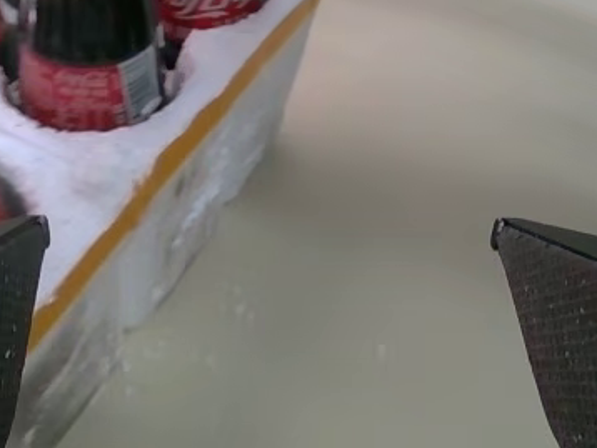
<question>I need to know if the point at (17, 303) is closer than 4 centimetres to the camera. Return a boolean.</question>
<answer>False</answer>
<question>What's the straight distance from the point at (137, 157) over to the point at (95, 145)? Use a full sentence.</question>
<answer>A straight line from the point at (137, 157) to the point at (95, 145) would be 1.5 centimetres long.</answer>
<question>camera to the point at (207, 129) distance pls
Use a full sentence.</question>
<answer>Relative to the camera, the point at (207, 129) sits at a depth of 23.4 centimetres.</answer>
